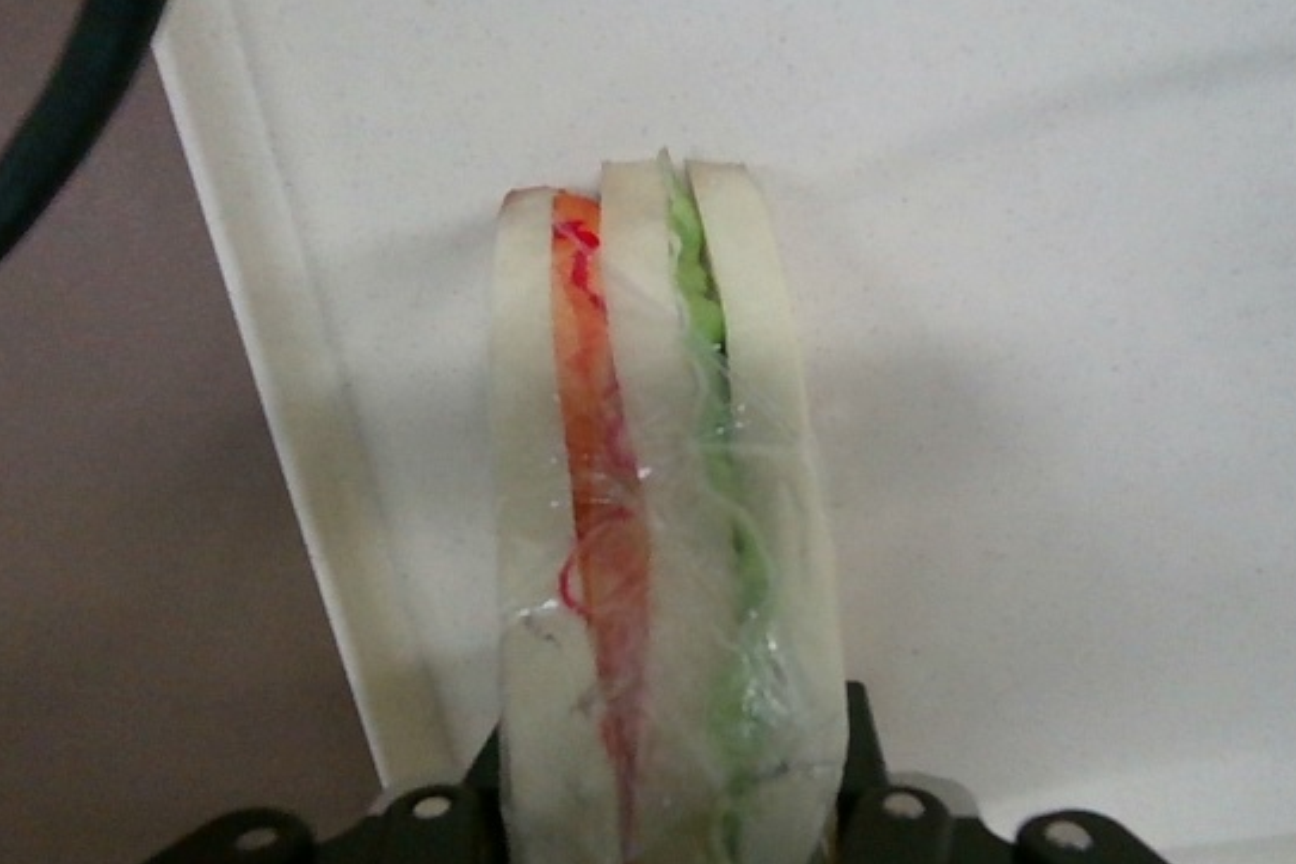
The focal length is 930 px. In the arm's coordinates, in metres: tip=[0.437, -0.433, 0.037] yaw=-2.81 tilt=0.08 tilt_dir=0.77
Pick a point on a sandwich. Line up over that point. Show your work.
Sandwich: at (652, 533)
Where the gripper would land: (696, 724)
Gap right in the image ≈ -0.001 m
Gap up in the image ≈ 0.045 m
Image right, in the arm's axes = (cos(yaw), sin(yaw)) = (cos(-2.81), sin(-2.81)) = (-0.946, -0.326)
Image up, in the arm's axes = (-sin(yaw), cos(yaw)) = (0.326, -0.946)
Move = gap right × image right + gap up × image up = -0.001 × (-0.946, -0.326) + 0.045 × (0.326, -0.946) = (0.016, -0.042) m
Target = tip + move = (0.437, -0.433) + (0.016, -0.042) = (0.453, -0.475) m
Distance to move = √(0.016² + (-0.042)²) = 0.045 m
Lined up to begin with (within 0.02 m)? 0.045 ≥ 0.02, so no
